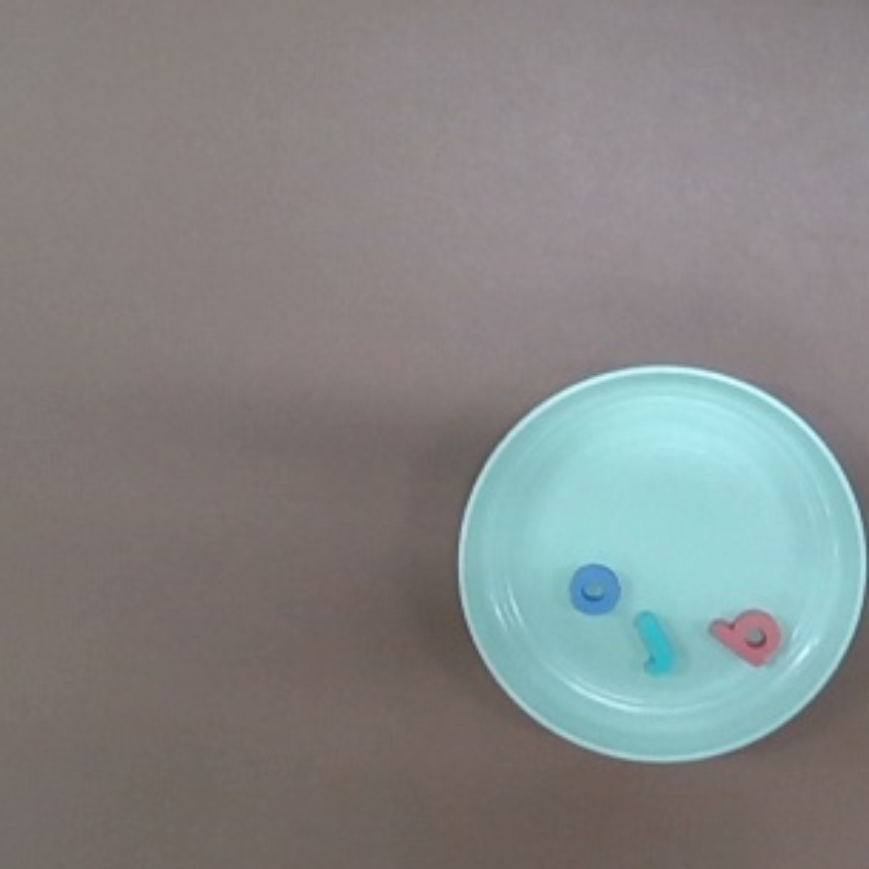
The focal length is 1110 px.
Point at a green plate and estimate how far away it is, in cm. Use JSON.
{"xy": [673, 477], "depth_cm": 54.8}
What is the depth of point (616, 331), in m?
0.539
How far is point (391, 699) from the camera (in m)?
0.577
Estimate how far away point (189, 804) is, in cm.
59.2
